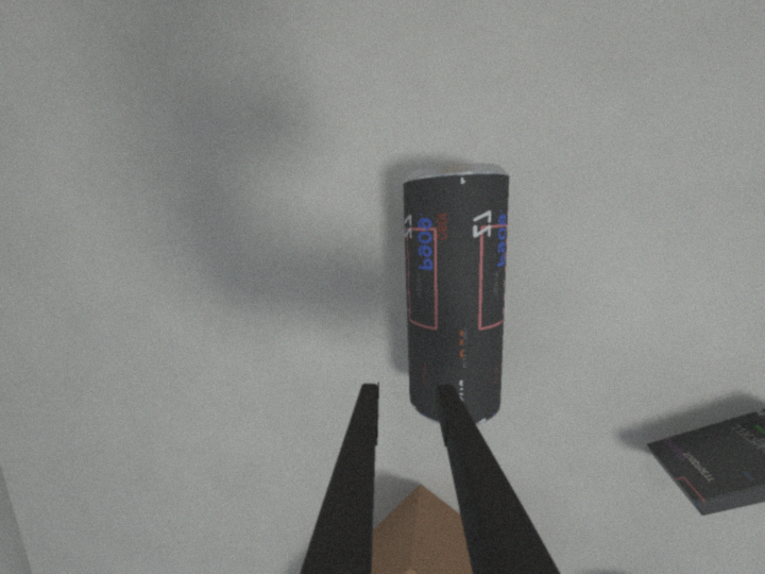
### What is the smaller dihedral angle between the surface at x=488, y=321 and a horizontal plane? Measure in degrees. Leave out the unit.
39

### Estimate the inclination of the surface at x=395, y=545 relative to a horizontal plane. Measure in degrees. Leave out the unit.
90

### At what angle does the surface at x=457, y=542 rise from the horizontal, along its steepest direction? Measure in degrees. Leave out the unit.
90

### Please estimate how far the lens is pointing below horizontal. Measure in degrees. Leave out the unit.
72

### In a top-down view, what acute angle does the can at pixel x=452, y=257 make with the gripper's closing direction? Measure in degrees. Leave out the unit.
87

